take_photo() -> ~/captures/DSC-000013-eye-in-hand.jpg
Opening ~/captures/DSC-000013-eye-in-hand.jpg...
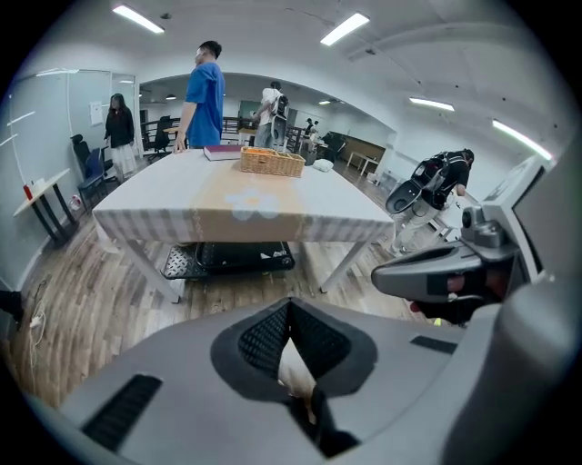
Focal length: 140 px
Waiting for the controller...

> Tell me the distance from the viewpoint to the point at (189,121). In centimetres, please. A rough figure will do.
68 cm
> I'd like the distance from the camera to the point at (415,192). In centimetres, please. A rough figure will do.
125 cm
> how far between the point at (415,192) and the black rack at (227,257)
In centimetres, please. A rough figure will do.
201 cm
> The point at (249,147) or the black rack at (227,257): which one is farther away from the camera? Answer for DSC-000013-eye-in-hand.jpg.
The black rack at (227,257)
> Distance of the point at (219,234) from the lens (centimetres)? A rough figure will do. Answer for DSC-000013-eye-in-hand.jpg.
40 cm
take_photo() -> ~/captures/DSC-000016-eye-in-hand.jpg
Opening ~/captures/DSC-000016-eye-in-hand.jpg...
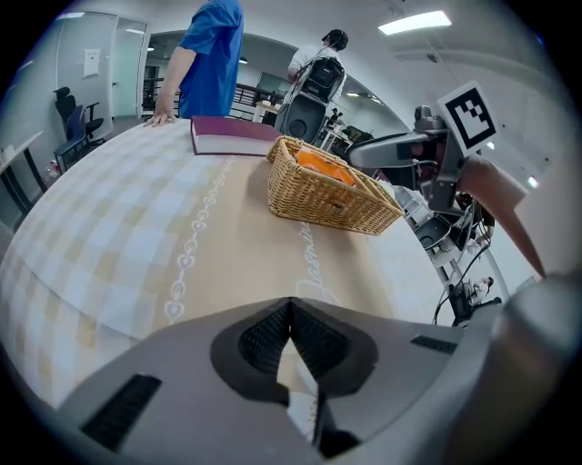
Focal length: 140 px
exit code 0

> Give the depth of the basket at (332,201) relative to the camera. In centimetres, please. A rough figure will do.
21 cm
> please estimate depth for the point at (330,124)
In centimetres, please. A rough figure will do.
299 cm
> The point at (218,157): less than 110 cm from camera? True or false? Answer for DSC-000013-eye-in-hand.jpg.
True
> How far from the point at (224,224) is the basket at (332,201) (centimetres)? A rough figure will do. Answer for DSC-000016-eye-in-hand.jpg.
17 cm
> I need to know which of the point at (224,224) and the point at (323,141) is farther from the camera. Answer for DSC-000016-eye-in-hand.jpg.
The point at (323,141)
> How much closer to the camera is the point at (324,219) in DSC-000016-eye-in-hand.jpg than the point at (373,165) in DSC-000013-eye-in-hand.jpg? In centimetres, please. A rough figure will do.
459 cm
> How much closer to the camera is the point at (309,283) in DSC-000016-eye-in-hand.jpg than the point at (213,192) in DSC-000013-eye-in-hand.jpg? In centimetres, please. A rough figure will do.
23 cm
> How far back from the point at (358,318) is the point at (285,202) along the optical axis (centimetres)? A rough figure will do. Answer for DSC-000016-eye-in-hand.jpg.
14 cm
